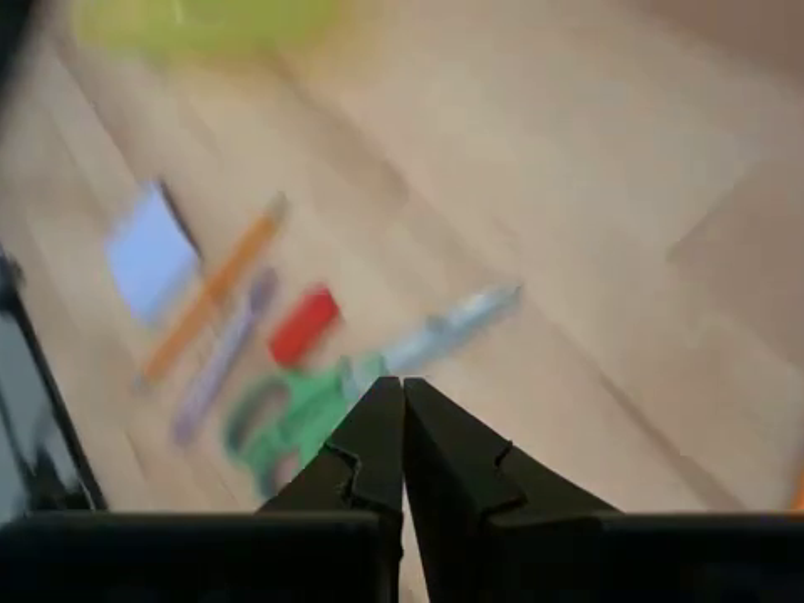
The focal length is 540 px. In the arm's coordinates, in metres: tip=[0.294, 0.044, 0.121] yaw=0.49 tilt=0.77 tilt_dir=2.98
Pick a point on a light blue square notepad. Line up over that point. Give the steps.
Light blue square notepad: at (151, 250)
Spot straight below the gripper: (593, 368)
Error right in the image ≈ -0.297 m
Error up in the image ≈ 0.077 m
Image right, in the arm's axes = (cos(yaw), sin(yaw)) = (cos(0.49), sin(0.49)) = (0.882, 0.471)
Image up, in the arm's axes = (-sin(yaw), cos(yaw)) = (-0.471, 0.882)
Move = error right × image right + error up × image up = -0.297 × (0.882, 0.471) + 0.077 × (-0.471, 0.882) = (-0.298, -0.072) m
Target = tip + move = (0.294, 0.044) + (-0.298, -0.072) = (-0.004, -0.028) m
Length of the move = √((-0.298)² + (-0.072)²) = 0.307 m
Lined up before the move (within 0.02 m)? 0.307 ≥ 0.02, so no
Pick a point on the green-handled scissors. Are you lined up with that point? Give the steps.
Green-handled scissors: at (309, 401)
Spot straight below the gripper: (593, 368)
Error right in the image ≈ -0.147 m
Error up in the image ≈ -0.021 m
Image right, in the arm's axes = (cos(yaw), sin(yaw)) = (cos(0.49), sin(0.49)) = (0.882, 0.471)
Image up, in the arm's axes = (-sin(yaw), cos(yaw)) = (-0.471, 0.882)
Move = error right × image right + error up × image up = -0.147 × (0.882, 0.471) + (-0.021) × (-0.471, 0.882) = (-0.120, -0.088) m
Target = tip + move = (0.294, 0.044) + (-0.120, -0.088) = (0.174, -0.044) m
Length of the move = √((-0.120)² + (-0.088)²) = 0.149 m
Lined up (within 0.02 m)? 0.149 ≥ 0.02, so no
